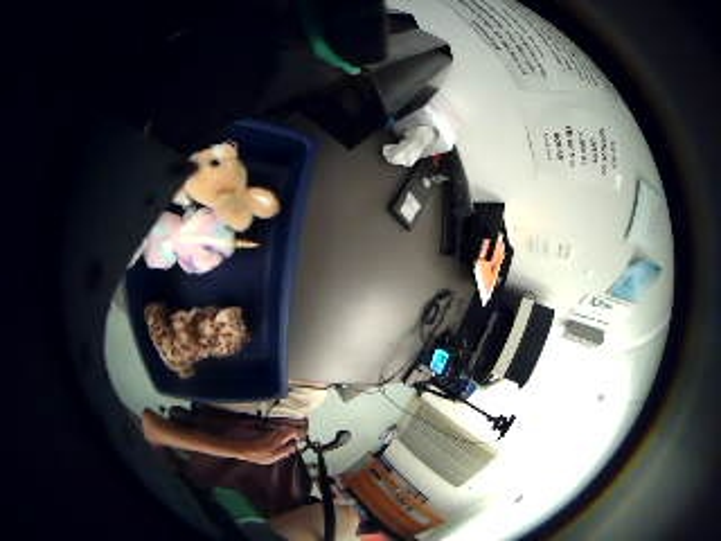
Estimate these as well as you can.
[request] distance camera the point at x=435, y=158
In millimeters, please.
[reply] It's about 400mm away.
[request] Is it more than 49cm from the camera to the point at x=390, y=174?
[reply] No
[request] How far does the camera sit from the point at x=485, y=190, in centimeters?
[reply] Roughly 48.6cm.
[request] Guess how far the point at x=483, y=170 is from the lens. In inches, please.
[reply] The depth is 16.5in.
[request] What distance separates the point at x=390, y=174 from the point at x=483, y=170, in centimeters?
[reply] Around 32.6cm.
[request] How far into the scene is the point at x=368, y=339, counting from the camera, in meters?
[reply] 0.383m or so.
